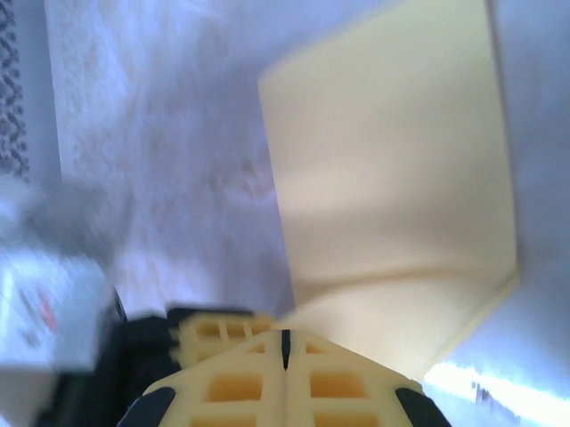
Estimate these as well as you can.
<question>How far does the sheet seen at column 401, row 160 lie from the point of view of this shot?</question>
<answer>approx. 0.122 m</answer>
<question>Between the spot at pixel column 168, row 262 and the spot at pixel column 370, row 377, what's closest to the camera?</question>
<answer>the spot at pixel column 370, row 377</answer>
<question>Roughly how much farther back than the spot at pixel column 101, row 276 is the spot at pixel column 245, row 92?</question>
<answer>approx. 0.090 m</answer>
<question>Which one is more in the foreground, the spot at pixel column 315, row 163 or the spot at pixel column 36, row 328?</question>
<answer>the spot at pixel column 36, row 328</answer>
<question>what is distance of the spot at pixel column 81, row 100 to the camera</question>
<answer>approx. 0.430 m</answer>
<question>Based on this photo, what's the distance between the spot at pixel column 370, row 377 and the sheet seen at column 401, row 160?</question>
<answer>approx. 0.079 m</answer>
